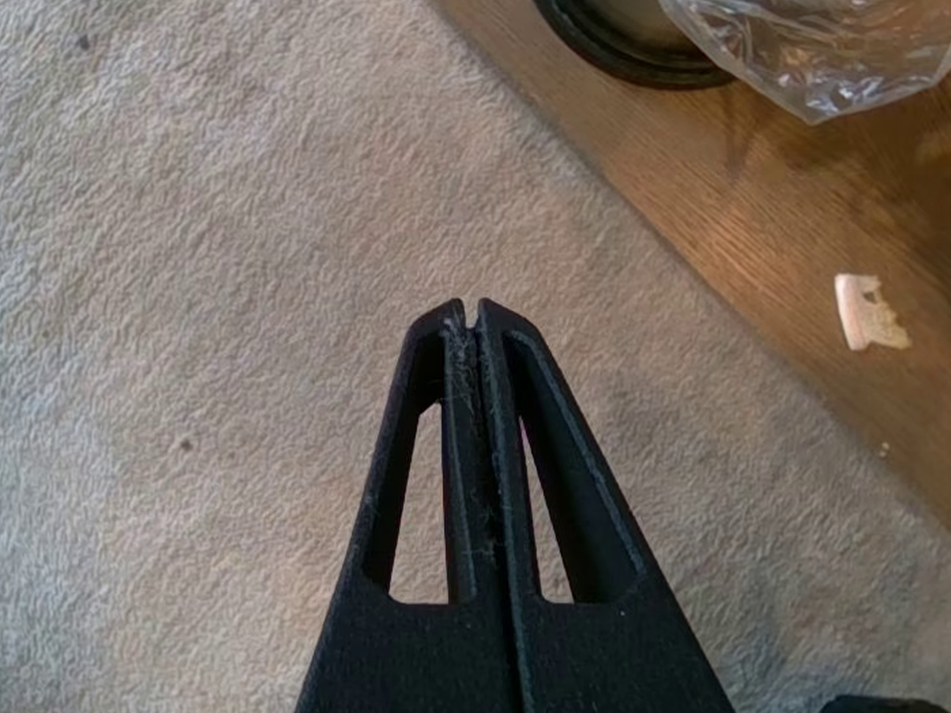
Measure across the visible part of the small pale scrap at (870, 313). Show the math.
True size ≈ 5.2 cm
Endpoints: (860, 274), (879, 345)
Apparent size = sqrt((879 - 860)^2 + (345 - 274)^2) = 73 px
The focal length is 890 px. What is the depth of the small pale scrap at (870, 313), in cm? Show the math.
Depth = focal length * true size / apparent size = 890 * 5.2 / 73 = 63.4 cm
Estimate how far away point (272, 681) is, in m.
0.627
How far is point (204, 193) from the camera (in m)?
0.603
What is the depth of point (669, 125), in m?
0.608
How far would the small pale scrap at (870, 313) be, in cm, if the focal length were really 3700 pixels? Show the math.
Depth = focal length * true size / apparent size = 3700 * 5.2 / 73 = 263.6 cm
